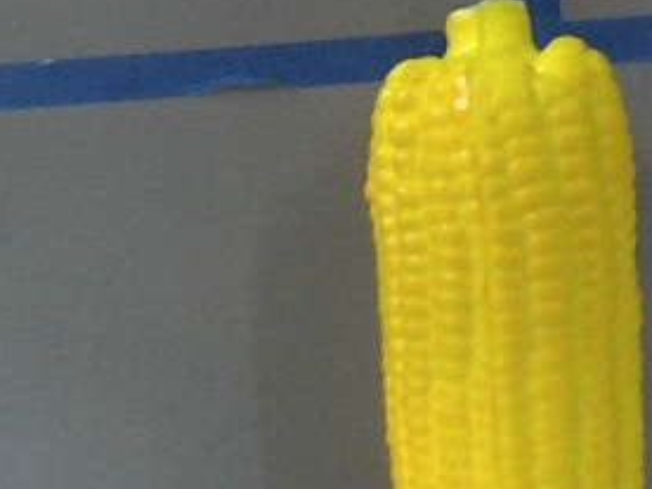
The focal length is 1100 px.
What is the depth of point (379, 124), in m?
0.207
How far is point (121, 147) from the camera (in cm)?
23.8
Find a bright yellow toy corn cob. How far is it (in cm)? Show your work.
Location: (501, 206)
Opposite edges: (388, 415), (640, 402)
Size in the image = √((640 - 388)² + (415 - 402)²) = 252 px
Physical size ≈ 4.7 cm
Depth = focal length × physical size / size in the image = 1100 × 4.7 / 252 = 20.5 cm
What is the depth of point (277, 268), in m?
0.239
